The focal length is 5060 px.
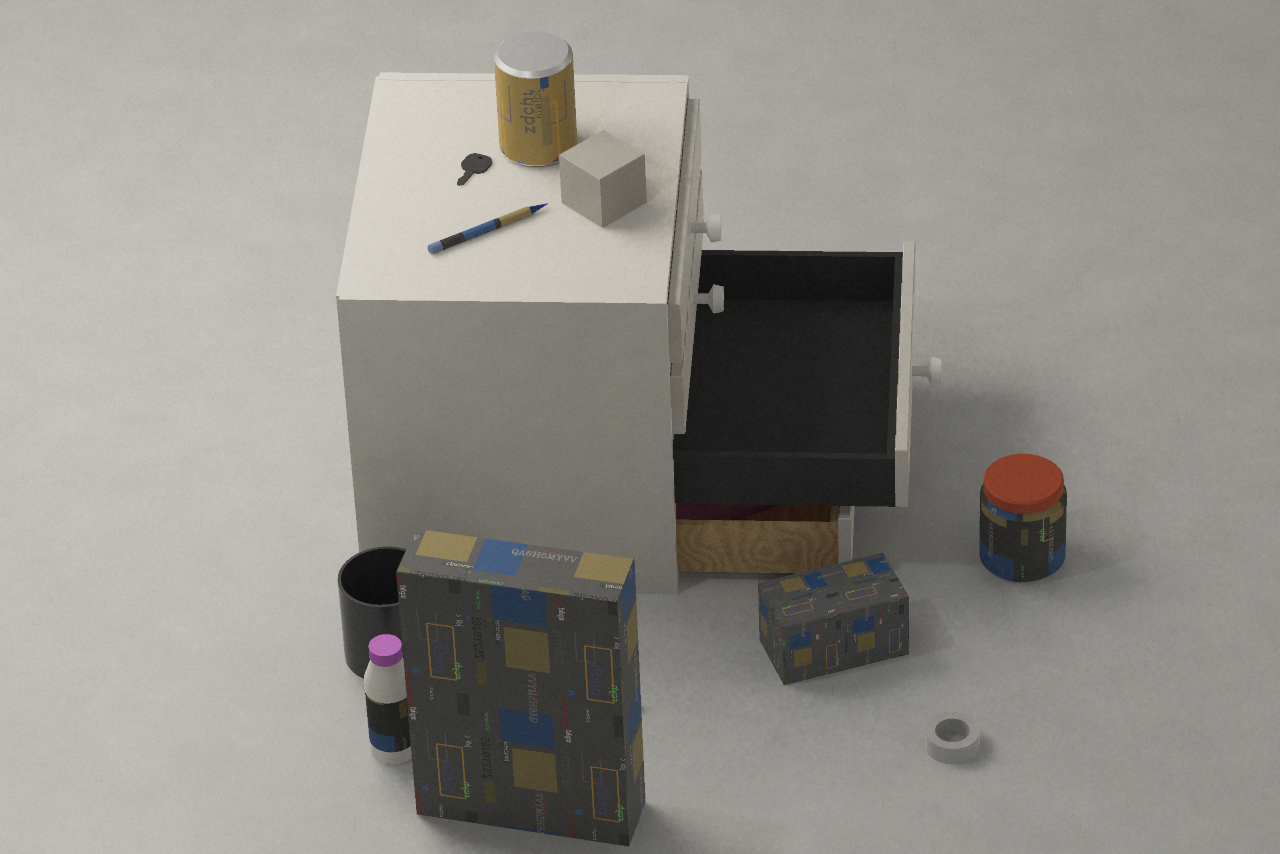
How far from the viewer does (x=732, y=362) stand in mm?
4946

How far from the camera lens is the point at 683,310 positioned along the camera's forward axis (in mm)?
4681

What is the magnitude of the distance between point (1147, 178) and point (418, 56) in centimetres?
82.0

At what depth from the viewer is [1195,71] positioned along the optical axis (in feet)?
17.962

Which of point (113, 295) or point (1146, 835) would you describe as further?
point (113, 295)

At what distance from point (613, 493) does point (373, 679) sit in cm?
31.4

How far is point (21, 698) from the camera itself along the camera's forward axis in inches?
186.92

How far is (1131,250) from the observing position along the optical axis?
523.0cm

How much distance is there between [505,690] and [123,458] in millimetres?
699

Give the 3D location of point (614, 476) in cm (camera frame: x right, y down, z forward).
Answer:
(-2.4, 4.6, 474.5)

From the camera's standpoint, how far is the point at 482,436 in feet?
15.499

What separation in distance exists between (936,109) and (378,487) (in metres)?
0.959

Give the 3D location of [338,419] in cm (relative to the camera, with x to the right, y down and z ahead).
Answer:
(-30.1, -0.7, 505.7)

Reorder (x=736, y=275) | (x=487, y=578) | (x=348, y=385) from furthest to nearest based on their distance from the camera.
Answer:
(x=736, y=275) → (x=348, y=385) → (x=487, y=578)

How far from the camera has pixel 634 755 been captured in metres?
4.534

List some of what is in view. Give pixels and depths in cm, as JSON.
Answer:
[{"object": "jar", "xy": [1023, 518], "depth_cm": 477.3}, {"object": "box", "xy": [833, 618], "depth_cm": 469.3}]

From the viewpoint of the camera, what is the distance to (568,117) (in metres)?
4.763

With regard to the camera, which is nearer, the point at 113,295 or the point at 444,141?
the point at 444,141
